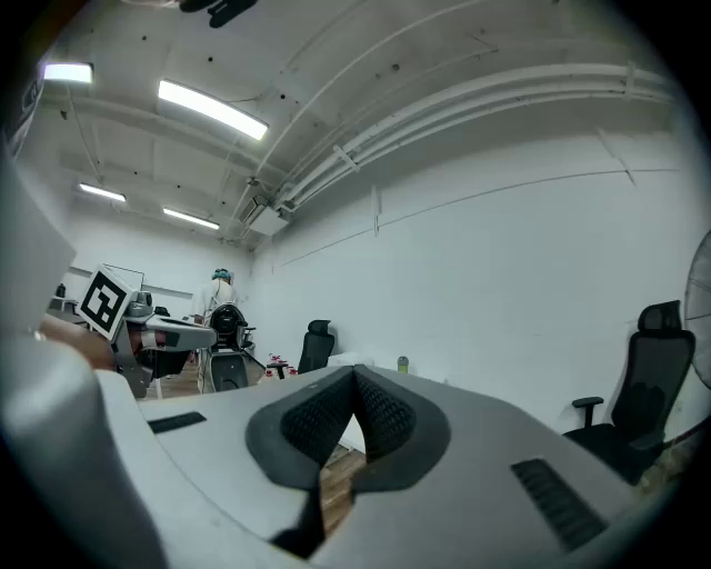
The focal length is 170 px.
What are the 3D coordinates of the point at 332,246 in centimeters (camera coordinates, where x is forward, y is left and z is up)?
(227.7, 28.3, 50.8)

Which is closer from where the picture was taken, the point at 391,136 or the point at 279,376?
the point at 391,136

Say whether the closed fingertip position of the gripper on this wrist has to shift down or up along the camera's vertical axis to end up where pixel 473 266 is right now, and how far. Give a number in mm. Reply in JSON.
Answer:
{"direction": "up", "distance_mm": 178}

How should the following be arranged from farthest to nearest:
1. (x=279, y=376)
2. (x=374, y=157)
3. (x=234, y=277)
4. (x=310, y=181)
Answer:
1. (x=234, y=277)
2. (x=310, y=181)
3. (x=279, y=376)
4. (x=374, y=157)

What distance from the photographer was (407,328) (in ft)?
4.49

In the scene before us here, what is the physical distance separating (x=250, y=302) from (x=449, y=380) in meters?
5.02

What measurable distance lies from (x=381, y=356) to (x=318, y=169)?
2.12 metres

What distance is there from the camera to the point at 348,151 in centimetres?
147.4

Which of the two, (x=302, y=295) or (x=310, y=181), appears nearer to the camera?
(x=310, y=181)

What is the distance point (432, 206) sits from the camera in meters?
1.40

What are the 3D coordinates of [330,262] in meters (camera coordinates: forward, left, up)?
(2.242, 0.306, 0.272)

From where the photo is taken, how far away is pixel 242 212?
9.514 ft

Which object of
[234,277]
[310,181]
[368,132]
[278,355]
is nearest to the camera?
[368,132]

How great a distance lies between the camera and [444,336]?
1.15m

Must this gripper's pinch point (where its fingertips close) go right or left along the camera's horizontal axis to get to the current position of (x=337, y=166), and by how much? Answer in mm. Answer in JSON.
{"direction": "left", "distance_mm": 182}

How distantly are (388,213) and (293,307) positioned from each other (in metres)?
2.04

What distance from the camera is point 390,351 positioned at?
56.08 inches

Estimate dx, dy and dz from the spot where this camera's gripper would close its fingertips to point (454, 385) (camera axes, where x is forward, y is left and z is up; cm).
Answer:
(90.5, -75.2, -69.5)

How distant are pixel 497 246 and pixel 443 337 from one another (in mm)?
788

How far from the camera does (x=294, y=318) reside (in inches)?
103.03

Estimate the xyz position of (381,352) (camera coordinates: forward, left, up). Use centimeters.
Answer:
(148.0, -26.3, -64.8)

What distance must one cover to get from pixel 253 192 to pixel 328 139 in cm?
184.5

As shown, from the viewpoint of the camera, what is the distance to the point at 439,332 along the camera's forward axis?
1.18m

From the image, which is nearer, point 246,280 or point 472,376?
point 472,376

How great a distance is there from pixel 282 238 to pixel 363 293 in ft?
8.96

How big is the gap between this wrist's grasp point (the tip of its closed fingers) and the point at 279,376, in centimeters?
208.4

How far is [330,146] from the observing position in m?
1.96
